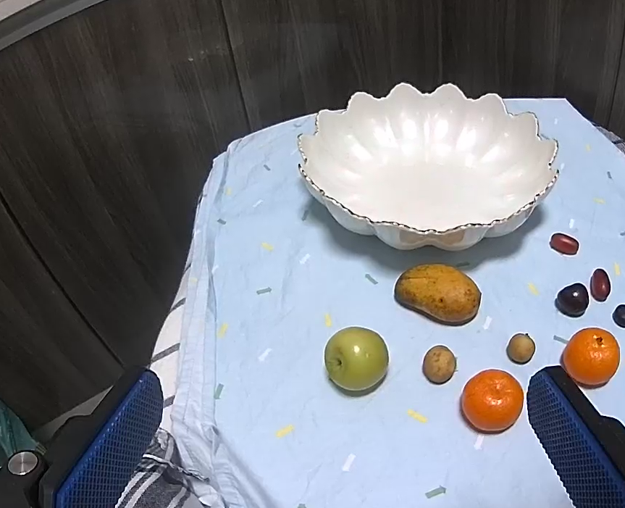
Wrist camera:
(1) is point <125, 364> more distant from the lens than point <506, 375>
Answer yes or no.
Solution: Yes
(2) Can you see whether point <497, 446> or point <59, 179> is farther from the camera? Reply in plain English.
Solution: Point <59, 179> lies farther out.
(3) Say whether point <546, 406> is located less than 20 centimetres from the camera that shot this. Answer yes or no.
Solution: Yes
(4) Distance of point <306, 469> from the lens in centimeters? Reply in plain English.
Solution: Point <306, 469> sits about 29.2 centimetres away.
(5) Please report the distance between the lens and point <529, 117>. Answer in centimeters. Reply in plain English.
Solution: 46.2 centimetres from the camera.
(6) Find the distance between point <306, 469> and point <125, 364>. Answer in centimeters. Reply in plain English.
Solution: ~63.0 centimetres
